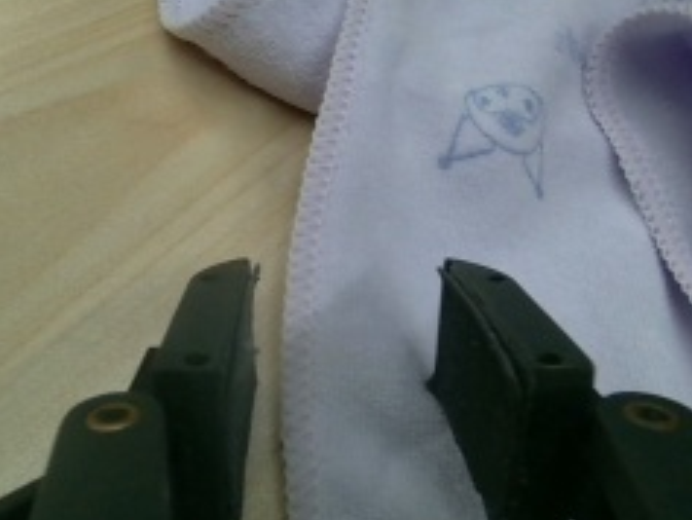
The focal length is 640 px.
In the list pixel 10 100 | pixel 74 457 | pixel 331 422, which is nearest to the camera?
pixel 74 457

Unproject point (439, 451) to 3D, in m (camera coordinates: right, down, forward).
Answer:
(0.014, 0.029, 0.098)

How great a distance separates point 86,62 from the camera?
14.3 cm

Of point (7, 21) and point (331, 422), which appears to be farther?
point (7, 21)

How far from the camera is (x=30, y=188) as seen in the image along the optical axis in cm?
12.2

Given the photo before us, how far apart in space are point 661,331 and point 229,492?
0.099m

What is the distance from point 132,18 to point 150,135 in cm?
3.7

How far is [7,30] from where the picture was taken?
0.459 ft

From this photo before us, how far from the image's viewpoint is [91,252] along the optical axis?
0.120 m

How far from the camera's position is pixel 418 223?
13.0cm

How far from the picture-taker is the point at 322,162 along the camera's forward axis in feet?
0.394

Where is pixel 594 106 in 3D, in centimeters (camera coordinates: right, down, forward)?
(6.3, -3.9, 16.8)

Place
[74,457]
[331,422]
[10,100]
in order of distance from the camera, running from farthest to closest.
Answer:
[10,100] → [331,422] → [74,457]

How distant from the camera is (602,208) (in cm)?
15.1

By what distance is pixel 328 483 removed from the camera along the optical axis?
9.2 cm

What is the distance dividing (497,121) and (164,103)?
7.8 centimetres

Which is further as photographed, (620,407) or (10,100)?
(10,100)

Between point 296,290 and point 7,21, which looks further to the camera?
point 7,21

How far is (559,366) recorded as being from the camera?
7.4 centimetres

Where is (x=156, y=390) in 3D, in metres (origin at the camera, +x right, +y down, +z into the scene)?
(-0.022, 0.015, 0.071)

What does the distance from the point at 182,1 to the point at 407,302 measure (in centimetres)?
9.6

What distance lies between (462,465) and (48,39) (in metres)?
0.128

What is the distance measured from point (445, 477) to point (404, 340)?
0.075ft
